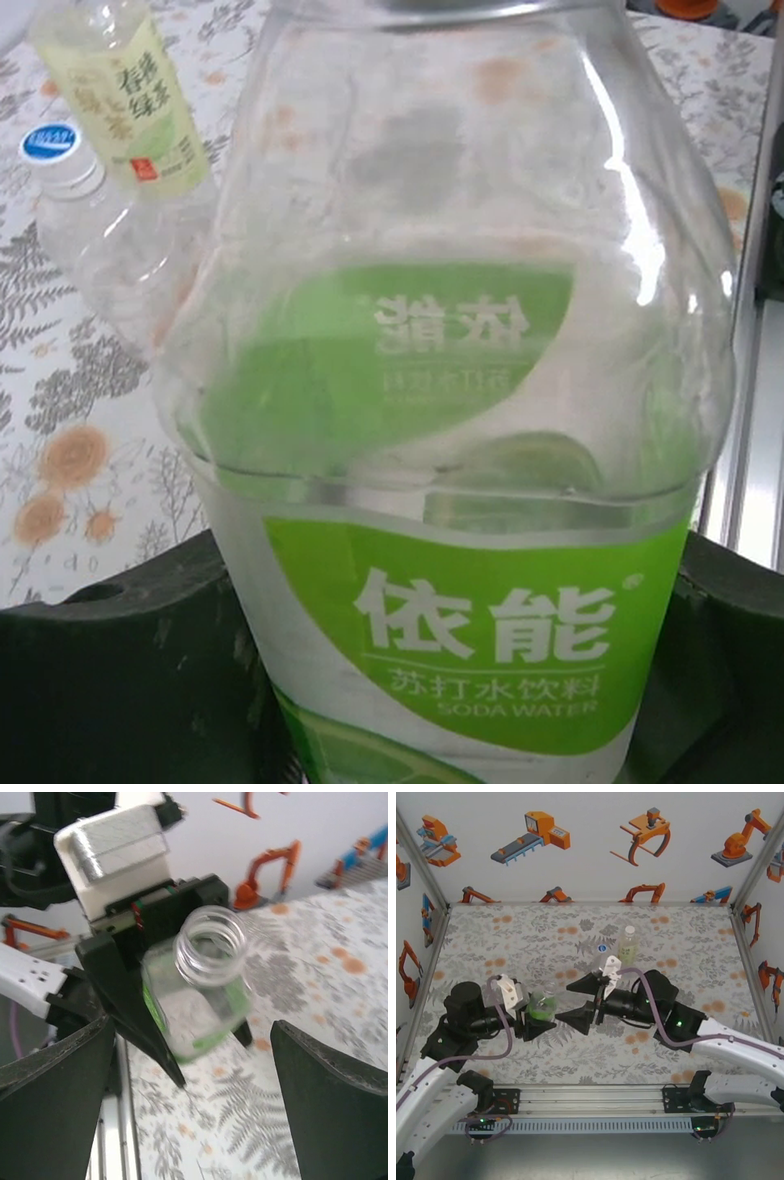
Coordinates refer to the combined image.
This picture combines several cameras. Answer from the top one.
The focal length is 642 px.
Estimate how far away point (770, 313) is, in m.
0.460
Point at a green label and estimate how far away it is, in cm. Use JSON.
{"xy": [473, 637], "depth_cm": 7.4}
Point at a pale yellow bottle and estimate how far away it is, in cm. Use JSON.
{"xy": [116, 82], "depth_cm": 34.5}
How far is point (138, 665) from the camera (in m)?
0.061
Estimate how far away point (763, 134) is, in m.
0.555
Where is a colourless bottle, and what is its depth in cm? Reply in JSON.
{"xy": [105, 237], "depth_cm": 35.0}
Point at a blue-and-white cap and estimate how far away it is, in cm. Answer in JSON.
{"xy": [51, 144], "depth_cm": 30.5}
